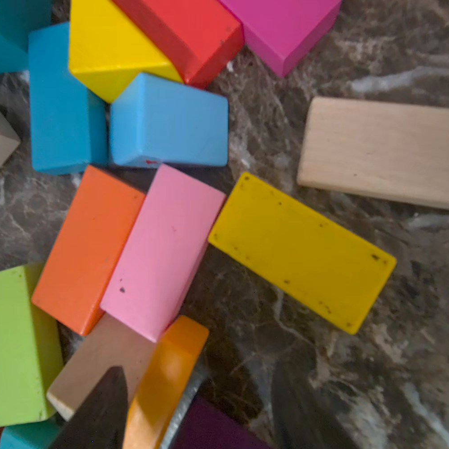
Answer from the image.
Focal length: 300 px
Compute the distance along the gripper's forward axis from the finger tips to the bare wood block at (409, 154).
A) 36 millimetres
B) 75 millimetres
A
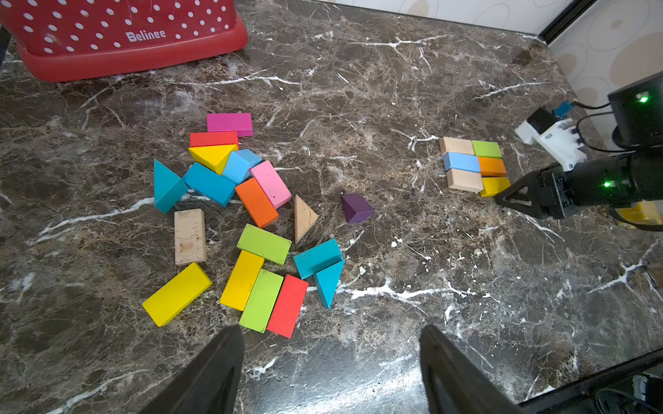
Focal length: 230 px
Compute the distance along the gripper's forward axis from the finger tips to the red polka-dot toaster.
A) 270 millimetres
B) 1226 millimetres
C) 575 millimetres
D) 2614 millimetres
A
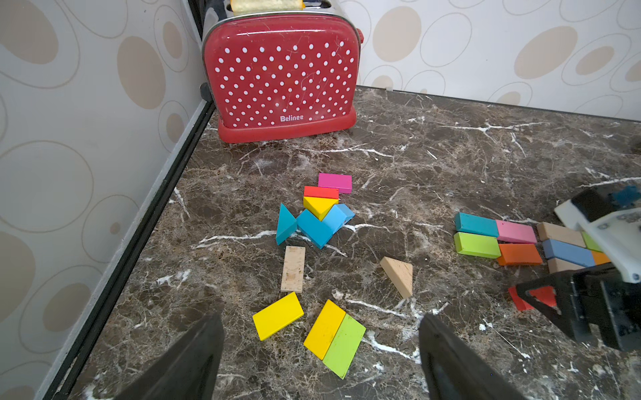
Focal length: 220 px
Compute the distance along the gripper's forward axis from the finger tips to the orange brick at (521, 253).
A) 416 millimetres
B) 211 millimetres
B
